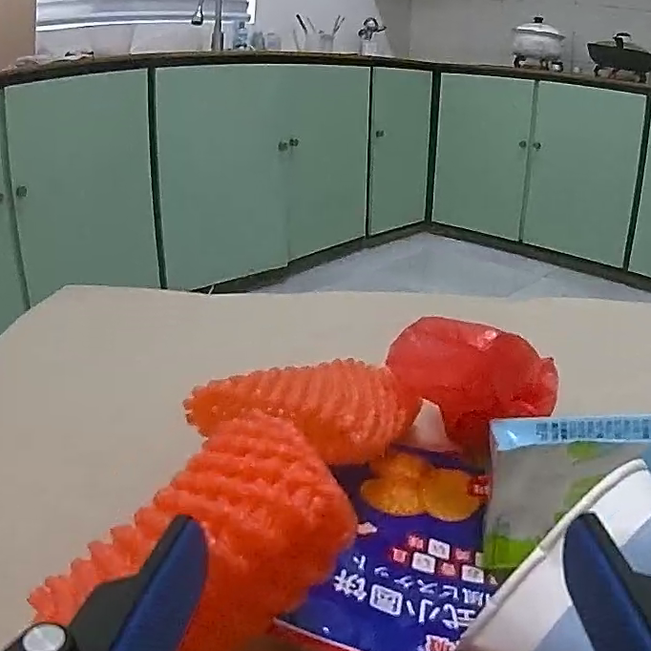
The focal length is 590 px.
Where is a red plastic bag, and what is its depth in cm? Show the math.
Location: (471, 372)
Edges: (438, 407), (516, 334)
Span in pixels = √((516 - 438)² + (407 - 334)²) = 107 px
True span ≈ 4.3 cm
Depth = focal length · true span / span in pixels = 590 · 4.3 / 107 = 23.7 cm
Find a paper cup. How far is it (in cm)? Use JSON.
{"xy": [535, 619], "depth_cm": 14.4}
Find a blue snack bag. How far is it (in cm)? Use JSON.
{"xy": [413, 592], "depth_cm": 18.2}
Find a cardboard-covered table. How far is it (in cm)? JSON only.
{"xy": [79, 439], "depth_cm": 28.9}
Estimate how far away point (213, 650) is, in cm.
12.9
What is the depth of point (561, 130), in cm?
209.1
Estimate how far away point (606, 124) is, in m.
1.970
